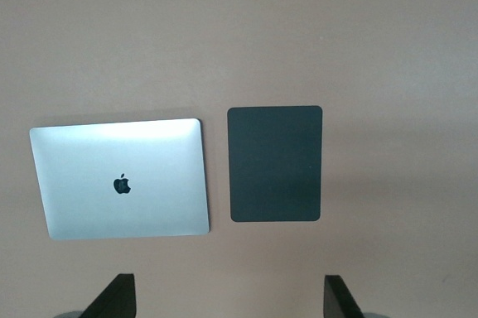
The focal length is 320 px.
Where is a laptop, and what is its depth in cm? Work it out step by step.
Location: (120, 179)
Opposite edges: (39, 185), (204, 176)
Size in the image = √((204 - 39)² + (185 - 176)²) = 165 px
Physical size ≈ 30.7 cm
Distance = focal length × physical size / size in the image = 320 × 30.7 / 165 = 59.5 cm
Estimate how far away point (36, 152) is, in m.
0.572
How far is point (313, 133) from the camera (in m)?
0.562
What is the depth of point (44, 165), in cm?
57.6
